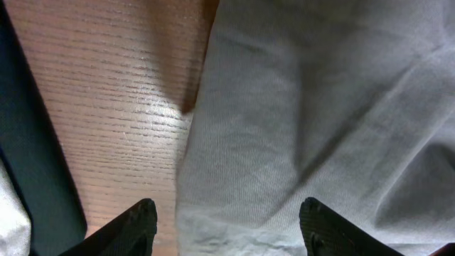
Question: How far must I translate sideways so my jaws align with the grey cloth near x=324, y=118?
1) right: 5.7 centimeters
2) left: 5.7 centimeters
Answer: 1

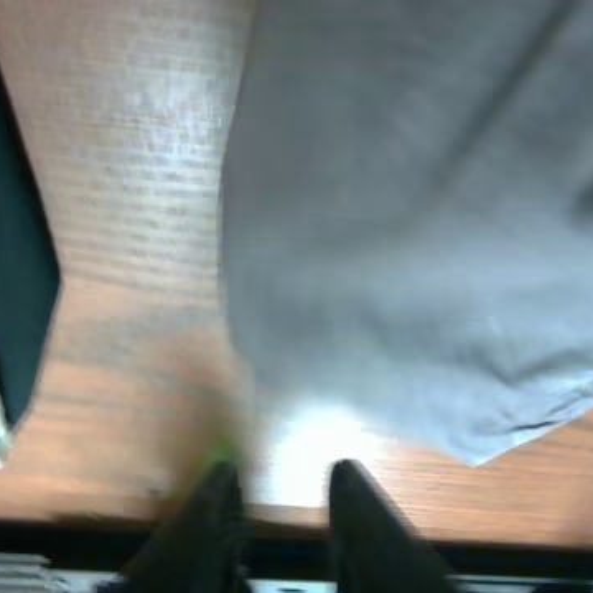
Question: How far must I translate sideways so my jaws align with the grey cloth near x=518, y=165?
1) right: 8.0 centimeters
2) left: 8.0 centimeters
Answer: 1

